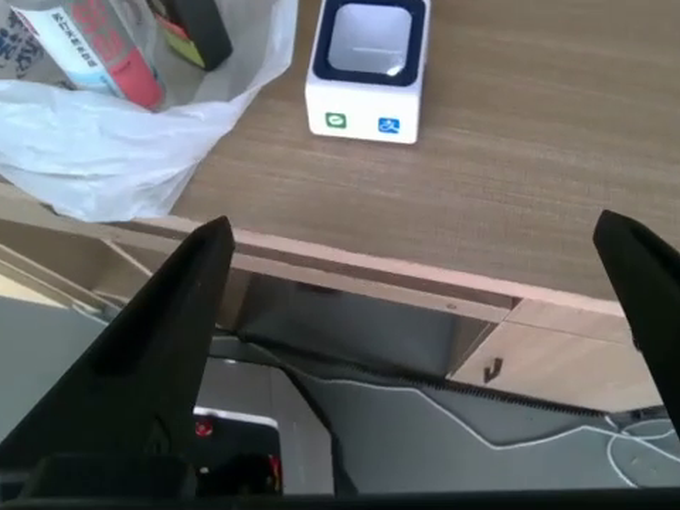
<question>Point (72, 308) is how far from the camera? Roughly is fine.</question>
<answer>~114cm</answer>
<question>Compared with point (478, 156), is point (394, 488) farther from the camera?</question>
<answer>yes</answer>
<question>what is distance of point (641, 390) to the camera
Roughly is fine.</question>
<answer>~67cm</answer>
<question>how far away is point (148, 197) from the camera in this shot
Roughly is fine.</question>
<answer>~39cm</answer>
